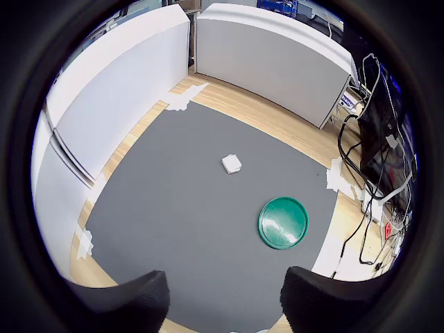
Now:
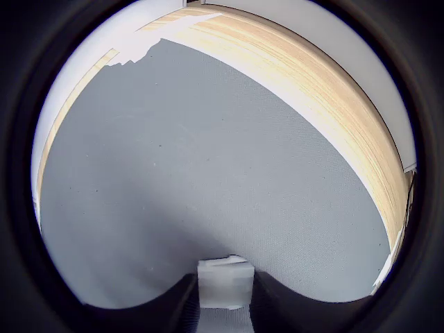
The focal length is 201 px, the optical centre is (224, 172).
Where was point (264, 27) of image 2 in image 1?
[228, 89]
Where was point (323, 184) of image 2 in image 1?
[252, 137]
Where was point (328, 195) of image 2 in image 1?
[255, 140]
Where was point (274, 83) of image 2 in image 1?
[233, 114]
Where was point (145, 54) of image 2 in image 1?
[186, 107]
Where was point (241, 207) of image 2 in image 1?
[230, 144]
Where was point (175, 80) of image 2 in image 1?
[203, 118]
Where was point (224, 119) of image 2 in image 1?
[221, 126]
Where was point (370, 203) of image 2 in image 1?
[279, 141]
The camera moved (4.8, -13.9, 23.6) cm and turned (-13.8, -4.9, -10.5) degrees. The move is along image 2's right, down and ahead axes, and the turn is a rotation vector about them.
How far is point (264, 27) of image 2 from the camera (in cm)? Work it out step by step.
Same point in image 1: (228, 89)
Lens distortion: too large to triangulate
Depth by eye: about 12.0 cm
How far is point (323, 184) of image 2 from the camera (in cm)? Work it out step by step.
Same point in image 1: (252, 137)
Lens distortion: too large to triangulate
Depth by eye: about 9.1 cm
